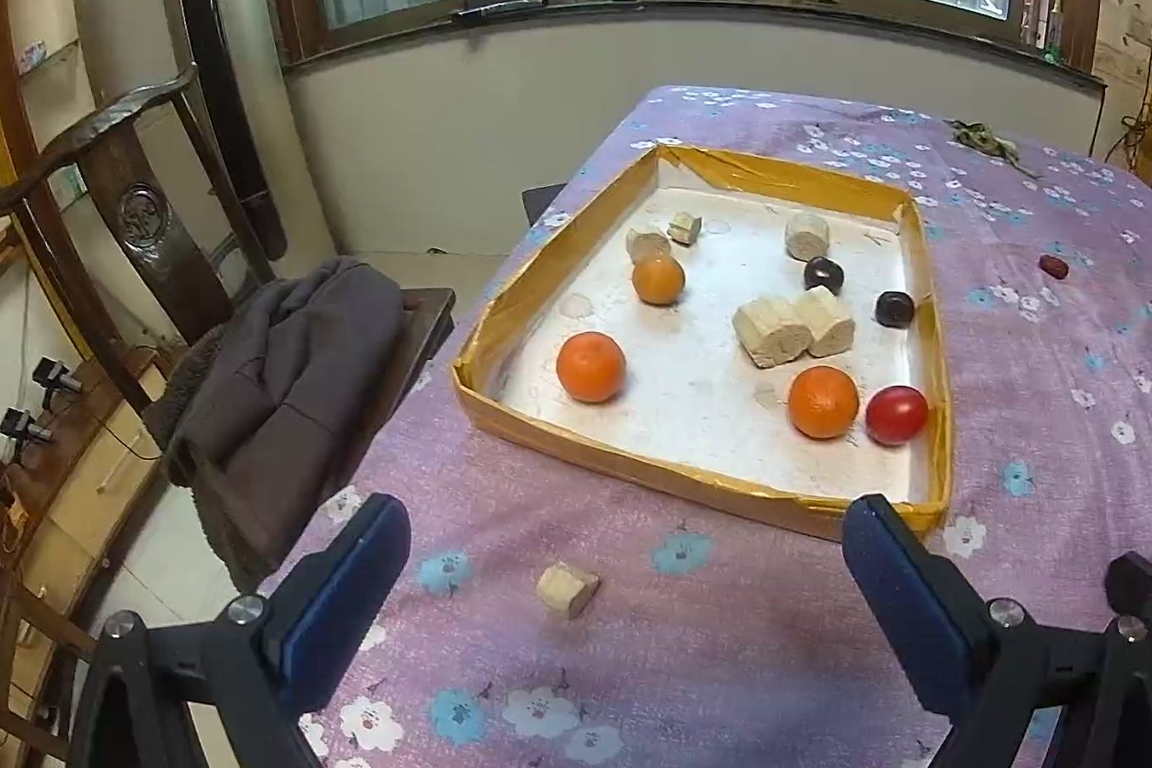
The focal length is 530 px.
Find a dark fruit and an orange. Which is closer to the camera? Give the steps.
Dark fruit: at (819, 271), depth ≈ 32.6 cm
Orange: at (591, 368), depth ≈ 25.1 cm
Compare the depths: 25.1 < 32.6
Closer to the camera: orange
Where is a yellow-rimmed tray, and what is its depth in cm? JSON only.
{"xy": [701, 426], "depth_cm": 25.4}
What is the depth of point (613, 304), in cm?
32.9
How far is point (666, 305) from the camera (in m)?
0.328
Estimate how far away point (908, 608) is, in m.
0.074
